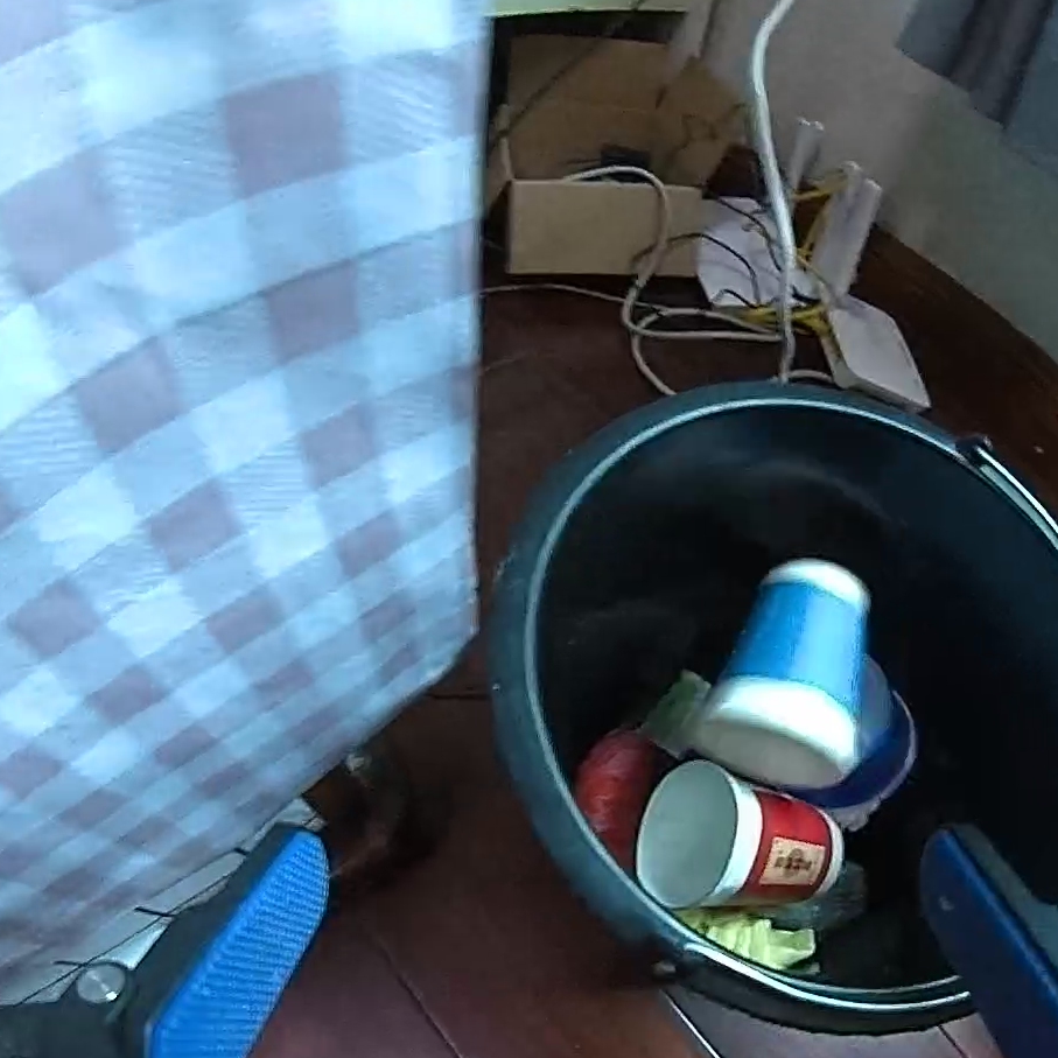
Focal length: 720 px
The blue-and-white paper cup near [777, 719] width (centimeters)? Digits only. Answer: 6.1
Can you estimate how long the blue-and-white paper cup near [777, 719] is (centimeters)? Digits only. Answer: 10.1
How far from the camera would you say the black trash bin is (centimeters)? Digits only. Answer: 31.8
